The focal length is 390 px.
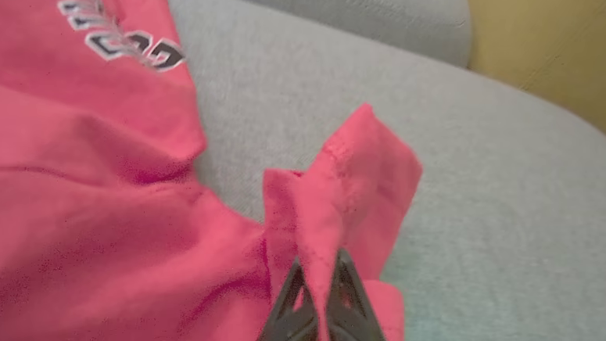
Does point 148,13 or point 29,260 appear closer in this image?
point 29,260

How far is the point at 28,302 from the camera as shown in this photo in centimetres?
7.7

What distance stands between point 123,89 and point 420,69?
0.201 meters

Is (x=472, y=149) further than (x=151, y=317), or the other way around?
(x=472, y=149)

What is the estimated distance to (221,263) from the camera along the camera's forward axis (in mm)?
103

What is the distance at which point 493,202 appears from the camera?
19.4 centimetres

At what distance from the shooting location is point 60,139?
9.3 cm

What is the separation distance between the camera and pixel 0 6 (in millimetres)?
125

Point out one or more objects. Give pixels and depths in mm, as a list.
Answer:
- soft red garment [11, 190]: 80 mm

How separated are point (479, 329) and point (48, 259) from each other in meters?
0.144

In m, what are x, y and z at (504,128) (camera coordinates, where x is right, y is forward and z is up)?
(0.131, 0.252, 0.027)

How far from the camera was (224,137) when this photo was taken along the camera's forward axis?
16.3 cm

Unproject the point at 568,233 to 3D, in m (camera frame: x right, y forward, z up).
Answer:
(0.144, 0.199, -0.033)

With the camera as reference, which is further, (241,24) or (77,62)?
(241,24)

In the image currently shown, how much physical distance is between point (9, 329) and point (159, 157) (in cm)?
5.6

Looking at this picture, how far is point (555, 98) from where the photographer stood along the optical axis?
1.364 ft

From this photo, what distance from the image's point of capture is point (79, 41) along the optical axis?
0.414 feet

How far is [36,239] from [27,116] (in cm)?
3.3
